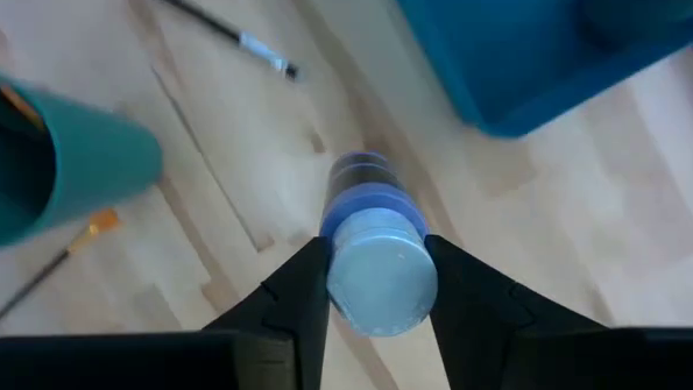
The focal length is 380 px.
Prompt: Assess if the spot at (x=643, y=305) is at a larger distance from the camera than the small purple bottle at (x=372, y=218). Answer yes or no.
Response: Yes

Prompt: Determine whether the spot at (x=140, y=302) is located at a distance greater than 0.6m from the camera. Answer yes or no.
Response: No

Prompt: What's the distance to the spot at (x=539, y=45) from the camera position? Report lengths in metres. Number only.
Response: 0.276

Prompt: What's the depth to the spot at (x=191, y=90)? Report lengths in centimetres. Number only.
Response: 29.0

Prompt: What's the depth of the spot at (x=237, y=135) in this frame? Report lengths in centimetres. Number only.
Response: 29.2

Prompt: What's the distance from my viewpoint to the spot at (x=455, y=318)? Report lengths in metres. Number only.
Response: 0.080

